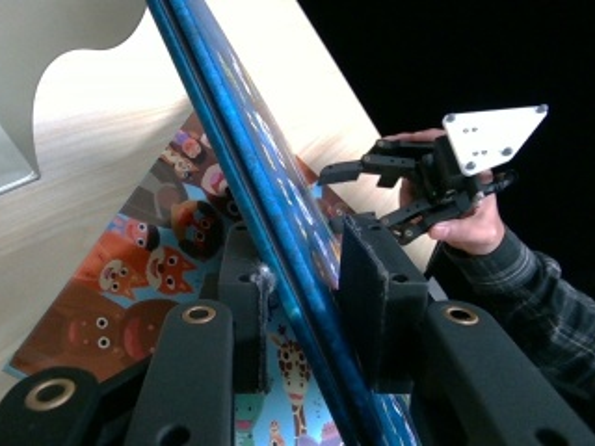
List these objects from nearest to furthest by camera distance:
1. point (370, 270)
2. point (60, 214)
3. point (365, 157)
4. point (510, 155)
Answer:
point (370, 270) → point (60, 214) → point (510, 155) → point (365, 157)

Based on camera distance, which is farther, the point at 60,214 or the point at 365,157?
the point at 365,157

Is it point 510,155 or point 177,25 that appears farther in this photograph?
point 510,155

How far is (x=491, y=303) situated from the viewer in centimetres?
46.8

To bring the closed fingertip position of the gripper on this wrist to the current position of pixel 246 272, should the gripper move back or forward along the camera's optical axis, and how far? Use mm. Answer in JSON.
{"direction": "back", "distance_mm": 32}

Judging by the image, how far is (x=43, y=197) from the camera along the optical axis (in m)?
0.23

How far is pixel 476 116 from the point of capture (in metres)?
0.34

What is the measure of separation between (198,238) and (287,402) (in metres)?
0.13

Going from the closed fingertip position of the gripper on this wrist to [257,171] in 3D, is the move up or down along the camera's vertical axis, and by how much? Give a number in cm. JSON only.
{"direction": "up", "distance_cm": 1.8}

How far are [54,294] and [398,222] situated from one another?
10.61 inches

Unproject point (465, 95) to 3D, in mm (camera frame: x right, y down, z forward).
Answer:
(486, -370, 1200)

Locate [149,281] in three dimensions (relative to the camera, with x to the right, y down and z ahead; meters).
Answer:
(-0.084, 0.033, 0.224)

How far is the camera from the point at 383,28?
1.22m

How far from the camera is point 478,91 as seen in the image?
1.18 m

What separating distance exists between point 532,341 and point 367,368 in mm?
456

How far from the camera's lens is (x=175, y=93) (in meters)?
0.34

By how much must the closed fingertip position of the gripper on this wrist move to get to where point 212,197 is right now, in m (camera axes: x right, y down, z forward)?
(-0.063, -0.024, 0.171)

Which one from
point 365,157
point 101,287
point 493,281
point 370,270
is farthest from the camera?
point 493,281

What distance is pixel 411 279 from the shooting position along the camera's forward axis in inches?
3.06

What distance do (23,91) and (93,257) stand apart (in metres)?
0.10

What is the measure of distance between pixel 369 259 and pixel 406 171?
318mm

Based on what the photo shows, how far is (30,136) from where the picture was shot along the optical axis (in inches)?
8.50

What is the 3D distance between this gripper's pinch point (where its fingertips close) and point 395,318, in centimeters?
4.0

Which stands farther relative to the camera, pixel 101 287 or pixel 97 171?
pixel 97 171

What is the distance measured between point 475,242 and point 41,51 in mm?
382

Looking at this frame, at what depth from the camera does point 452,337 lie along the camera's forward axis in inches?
2.68

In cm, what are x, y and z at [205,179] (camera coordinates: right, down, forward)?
(-6.7, -3.2, 28.7)
